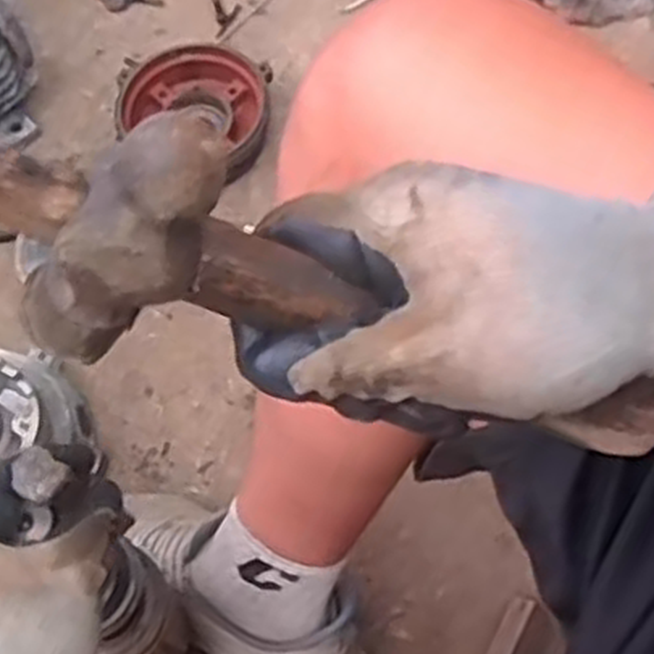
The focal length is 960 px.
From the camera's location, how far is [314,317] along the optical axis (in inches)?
12.32

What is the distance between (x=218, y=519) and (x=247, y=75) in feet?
1.722

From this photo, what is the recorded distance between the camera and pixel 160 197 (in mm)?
259

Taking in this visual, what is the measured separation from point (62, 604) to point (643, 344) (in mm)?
266

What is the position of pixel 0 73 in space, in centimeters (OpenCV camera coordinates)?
(-34.2, -26.6, 99.1)

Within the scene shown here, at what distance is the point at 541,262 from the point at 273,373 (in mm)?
92

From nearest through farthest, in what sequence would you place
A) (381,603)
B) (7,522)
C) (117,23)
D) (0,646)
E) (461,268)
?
1. (461,268)
2. (0,646)
3. (7,522)
4. (381,603)
5. (117,23)

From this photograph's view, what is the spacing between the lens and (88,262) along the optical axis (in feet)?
0.923

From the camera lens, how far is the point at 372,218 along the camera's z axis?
0.304 m

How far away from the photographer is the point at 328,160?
1.592 ft

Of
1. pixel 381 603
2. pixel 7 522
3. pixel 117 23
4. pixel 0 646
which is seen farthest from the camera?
pixel 117 23

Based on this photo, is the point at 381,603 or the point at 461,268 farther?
the point at 381,603

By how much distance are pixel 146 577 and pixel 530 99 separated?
37.5cm

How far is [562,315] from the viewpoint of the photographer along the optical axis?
0.961 ft

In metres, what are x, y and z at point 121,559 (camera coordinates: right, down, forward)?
(-0.127, 0.144, 0.584)

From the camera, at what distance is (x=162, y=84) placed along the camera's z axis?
106.0 cm

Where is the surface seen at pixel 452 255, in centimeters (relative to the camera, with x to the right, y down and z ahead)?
(3.7, -2.1, 29.2)

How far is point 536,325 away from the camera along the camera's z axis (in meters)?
0.292

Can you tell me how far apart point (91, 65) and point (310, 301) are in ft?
2.976

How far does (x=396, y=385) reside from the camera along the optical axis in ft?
0.984

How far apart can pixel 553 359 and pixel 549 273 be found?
0.025 m

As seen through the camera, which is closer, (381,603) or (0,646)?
(0,646)

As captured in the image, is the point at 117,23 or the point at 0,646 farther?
the point at 117,23
